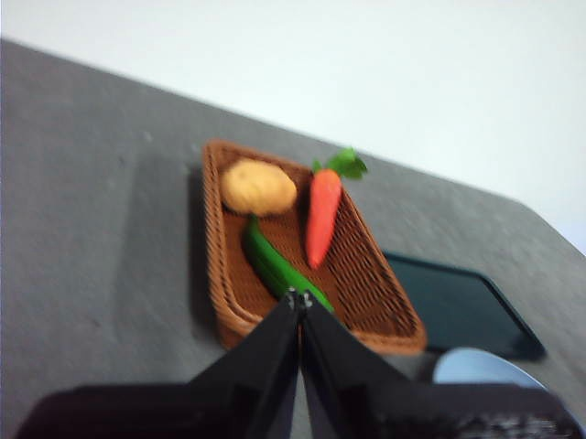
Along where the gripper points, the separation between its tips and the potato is 33.3 centimetres.
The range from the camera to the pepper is 39.7 centimetres.
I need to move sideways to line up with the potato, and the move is 4.6 centimetres to the left.
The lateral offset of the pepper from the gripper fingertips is 2.6 centimetres to the left.
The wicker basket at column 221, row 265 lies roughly 20.1 centimetres from the fingertips.
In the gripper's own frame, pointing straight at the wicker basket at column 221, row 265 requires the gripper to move down.
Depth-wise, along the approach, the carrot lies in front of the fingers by 34.7 centimetres.
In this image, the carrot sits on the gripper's right.
